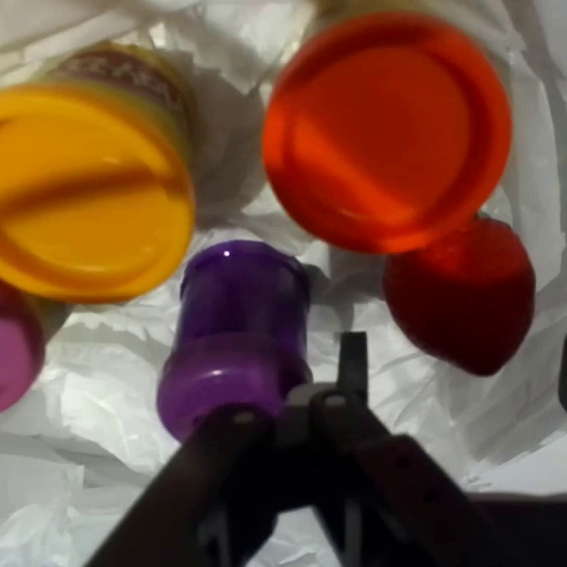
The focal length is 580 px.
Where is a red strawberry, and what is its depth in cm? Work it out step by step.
Location: (459, 284)
Edge pixels: (405, 332), (533, 273)
Apparent size = sqrt((533 - 405)**2 + (332 - 273)**2) = 141 px
Physical size ~ 3.9 cm
Distance = focal length * physical size / apparent size = 580 * 3.9 / 141 = 16.0 cm
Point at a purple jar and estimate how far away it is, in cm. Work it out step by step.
Location: (239, 353)
Edge pixels: (176, 341), (306, 340)
Apparent size = sqrt((306 - 176)**2 + (341 - 340)**2) = 130 px
Physical size ~ 3.8 cm
Distance = focal length * physical size / apparent size = 580 * 3.8 / 130 = 17.0 cm
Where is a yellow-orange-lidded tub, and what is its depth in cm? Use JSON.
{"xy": [61, 176], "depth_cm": 11.7}
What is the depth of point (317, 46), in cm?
10.5
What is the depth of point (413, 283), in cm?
15.8
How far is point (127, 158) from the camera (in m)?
0.116
